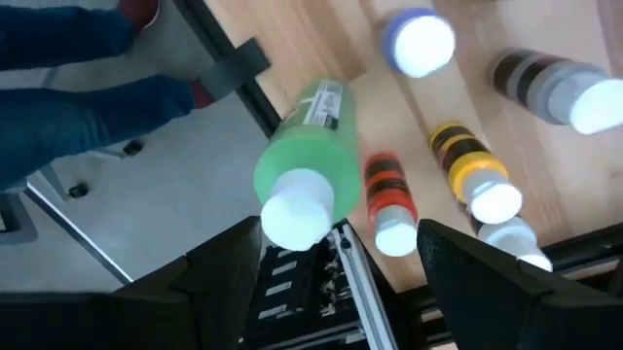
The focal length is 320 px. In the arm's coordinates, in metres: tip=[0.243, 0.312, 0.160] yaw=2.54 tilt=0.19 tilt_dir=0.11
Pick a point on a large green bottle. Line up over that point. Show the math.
Large green bottle: at (304, 165)
Spot straight below the gripper: (348, 183)
Gap right in the image ≈ -0.018 m
Gap up in the image ≈ 0.008 m
Image right, in the arm's axes = (cos(yaw), sin(yaw)) = (cos(2.54), sin(2.54)) = (-0.824, 0.566)
Image up, in the arm's axes = (-sin(yaw), cos(yaw)) = (-0.566, -0.824)
Move = gap right × image right + gap up × image up = -0.018 × (-0.824, 0.566) + 0.008 × (-0.566, -0.824) = (0.010, -0.017) m
Target = tip + move = (0.243, 0.312) + (0.010, -0.017) = (0.253, 0.295) m
Length of the move = √(0.010² + (-0.017)²) = 0.01972 m
Lined up to begin with (within 0.02 m)? 0.01972 < 0.02, so yes
